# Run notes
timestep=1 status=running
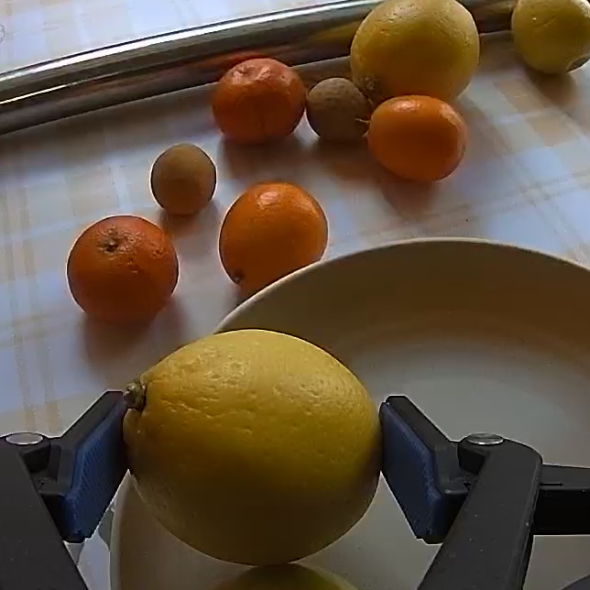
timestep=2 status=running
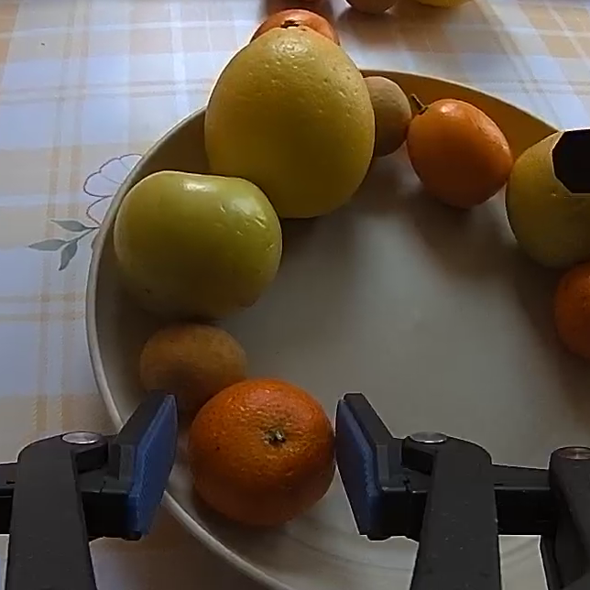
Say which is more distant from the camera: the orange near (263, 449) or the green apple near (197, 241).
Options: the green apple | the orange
the green apple

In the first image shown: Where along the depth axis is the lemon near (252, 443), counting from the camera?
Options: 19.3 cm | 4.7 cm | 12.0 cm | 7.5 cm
12.0 cm

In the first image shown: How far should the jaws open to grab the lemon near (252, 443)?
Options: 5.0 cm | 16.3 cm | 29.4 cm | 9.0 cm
5.0 cm

